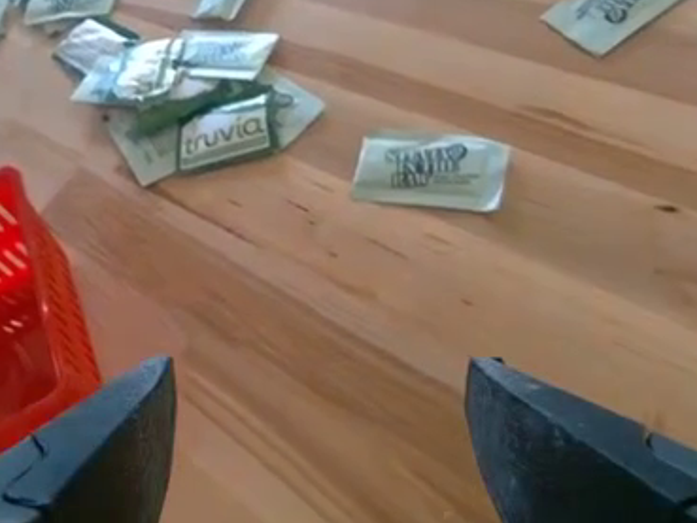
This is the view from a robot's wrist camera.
If the hand sits mid-frame, which side of it, right or left, has less room to spare because of the green packet marked truvia at column 229, row 134?
left

If this photo were printed mirror-reversed across a two-page spread, which page would the green packet marked truvia at column 229, row 134 be on, left or right?
right

